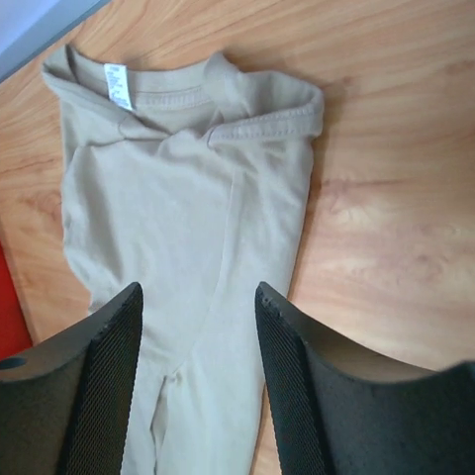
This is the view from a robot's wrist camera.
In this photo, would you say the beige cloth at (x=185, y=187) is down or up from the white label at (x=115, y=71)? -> down
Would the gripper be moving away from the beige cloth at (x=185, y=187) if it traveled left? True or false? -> false
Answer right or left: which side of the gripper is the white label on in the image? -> left
